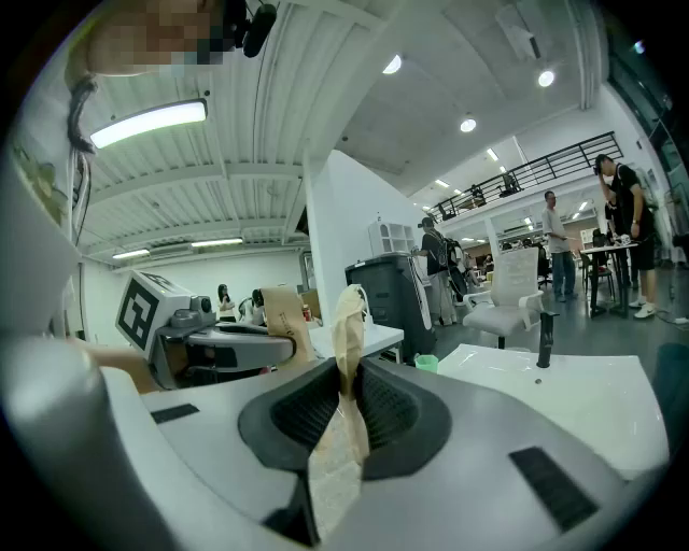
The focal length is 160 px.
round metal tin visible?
No
The surface at (202, 241) and the green cup at (426, 364): which of them is farther from the lens?
The surface at (202, 241)
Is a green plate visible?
No
